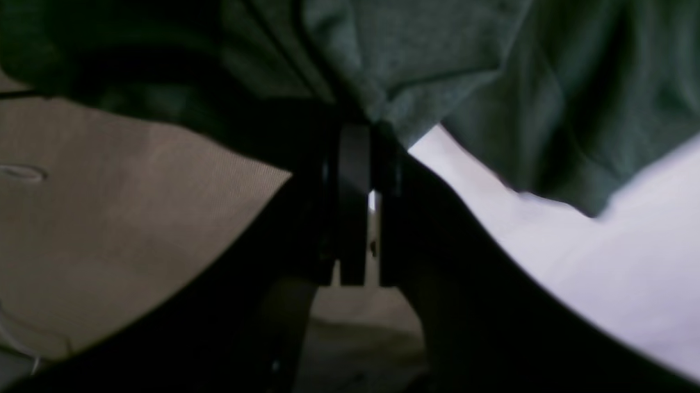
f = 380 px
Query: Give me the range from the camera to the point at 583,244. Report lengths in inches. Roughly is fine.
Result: About 11 inches
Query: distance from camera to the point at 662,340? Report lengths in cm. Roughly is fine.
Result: About 42 centimeters
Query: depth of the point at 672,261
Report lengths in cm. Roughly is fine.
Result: About 32 centimeters
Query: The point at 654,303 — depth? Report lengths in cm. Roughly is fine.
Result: About 37 centimeters
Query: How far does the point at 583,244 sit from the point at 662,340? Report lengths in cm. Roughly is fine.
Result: About 25 centimeters
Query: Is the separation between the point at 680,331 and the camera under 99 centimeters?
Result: Yep
